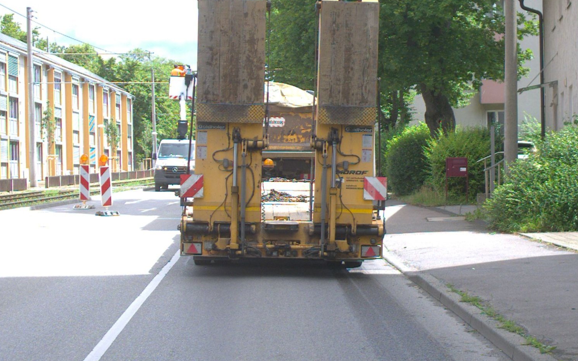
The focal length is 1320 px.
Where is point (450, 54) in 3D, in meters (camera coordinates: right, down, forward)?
(4.81, -3.71, 39.34)

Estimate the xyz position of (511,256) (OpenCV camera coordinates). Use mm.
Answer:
(3097, 1043, 18407)

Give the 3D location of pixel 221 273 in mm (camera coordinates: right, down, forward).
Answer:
(-869, 1200, 17139)

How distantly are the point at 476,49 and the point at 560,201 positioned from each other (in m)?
16.8

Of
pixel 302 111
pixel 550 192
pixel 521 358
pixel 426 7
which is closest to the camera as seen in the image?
pixel 521 358

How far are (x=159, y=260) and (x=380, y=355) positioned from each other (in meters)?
9.13

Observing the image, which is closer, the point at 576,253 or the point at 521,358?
the point at 521,358

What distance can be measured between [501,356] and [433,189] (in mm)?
27176

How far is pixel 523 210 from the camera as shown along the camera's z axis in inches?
898

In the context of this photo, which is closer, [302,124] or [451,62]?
[302,124]

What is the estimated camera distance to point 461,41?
131ft

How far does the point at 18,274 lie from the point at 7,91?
63.8 metres

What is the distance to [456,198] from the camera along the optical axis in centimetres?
3474

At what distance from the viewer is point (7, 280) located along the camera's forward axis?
16232 mm

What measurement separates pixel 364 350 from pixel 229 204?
551 cm

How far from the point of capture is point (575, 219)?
72.8ft

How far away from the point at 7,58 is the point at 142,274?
64.5 meters

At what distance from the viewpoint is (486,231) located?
2366 cm

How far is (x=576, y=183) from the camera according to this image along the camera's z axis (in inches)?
884

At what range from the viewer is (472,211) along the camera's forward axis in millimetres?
30909

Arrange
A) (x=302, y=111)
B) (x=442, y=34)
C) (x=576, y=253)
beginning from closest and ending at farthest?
(x=576, y=253), (x=302, y=111), (x=442, y=34)

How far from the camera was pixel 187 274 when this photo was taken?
56.0 ft

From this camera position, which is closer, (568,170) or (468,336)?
(468,336)
